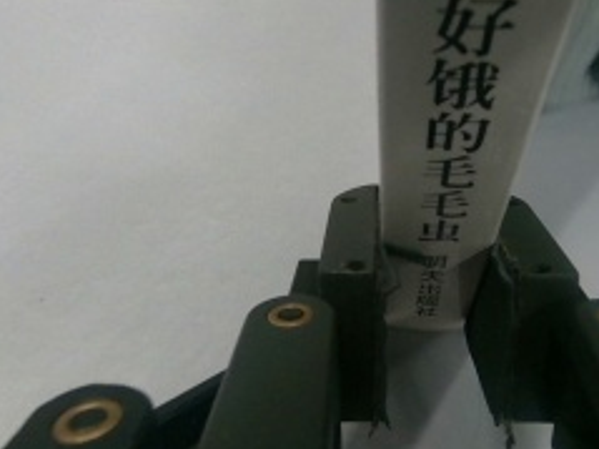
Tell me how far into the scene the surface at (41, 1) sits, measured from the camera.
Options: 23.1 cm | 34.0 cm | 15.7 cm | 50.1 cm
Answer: 15.7 cm
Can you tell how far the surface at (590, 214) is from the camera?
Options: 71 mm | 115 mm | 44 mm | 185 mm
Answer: 115 mm
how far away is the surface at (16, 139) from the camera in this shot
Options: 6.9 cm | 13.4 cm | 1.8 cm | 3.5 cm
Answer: 13.4 cm
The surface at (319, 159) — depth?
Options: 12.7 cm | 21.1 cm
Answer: 12.7 cm
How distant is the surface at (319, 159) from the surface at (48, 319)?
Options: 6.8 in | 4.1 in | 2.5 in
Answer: 2.5 in
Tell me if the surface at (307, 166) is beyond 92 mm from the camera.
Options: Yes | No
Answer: Yes
